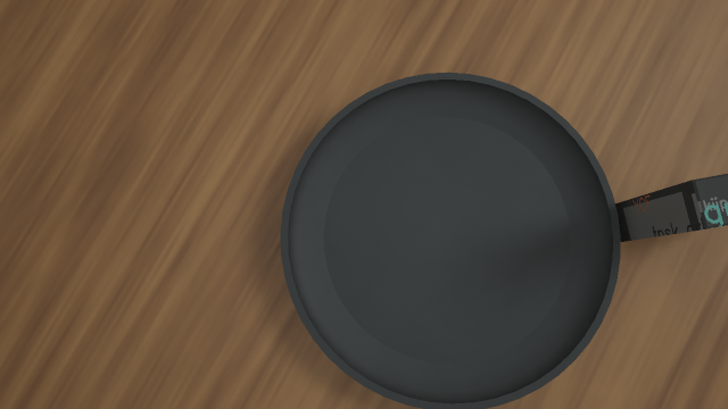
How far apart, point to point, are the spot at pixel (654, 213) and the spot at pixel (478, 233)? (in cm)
8.0
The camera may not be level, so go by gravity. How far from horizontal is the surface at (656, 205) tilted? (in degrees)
90
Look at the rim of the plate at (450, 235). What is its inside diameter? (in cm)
15.8
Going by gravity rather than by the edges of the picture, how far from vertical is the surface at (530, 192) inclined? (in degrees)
90
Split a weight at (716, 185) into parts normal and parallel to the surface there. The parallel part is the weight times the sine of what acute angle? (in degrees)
0
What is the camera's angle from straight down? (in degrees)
8
